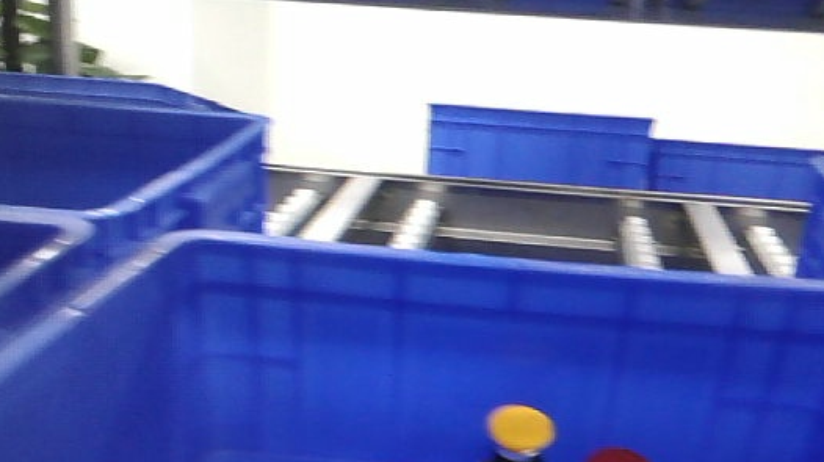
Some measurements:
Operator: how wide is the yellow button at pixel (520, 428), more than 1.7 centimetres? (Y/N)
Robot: Y
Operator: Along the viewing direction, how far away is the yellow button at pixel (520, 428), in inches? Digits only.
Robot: 16.5
